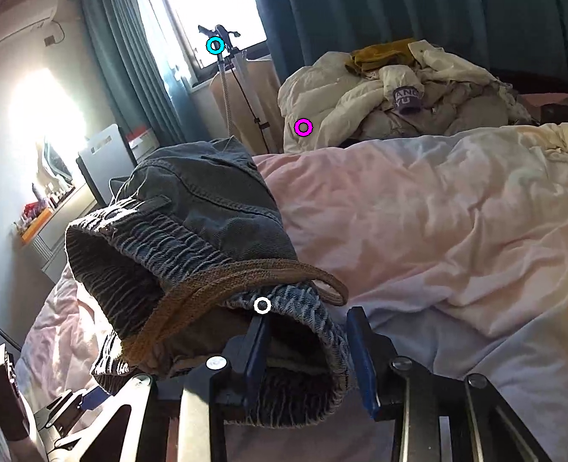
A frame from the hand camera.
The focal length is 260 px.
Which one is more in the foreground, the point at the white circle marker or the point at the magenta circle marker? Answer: point at the white circle marker
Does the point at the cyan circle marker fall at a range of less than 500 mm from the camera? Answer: No.
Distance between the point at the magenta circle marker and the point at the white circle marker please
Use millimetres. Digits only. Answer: 853
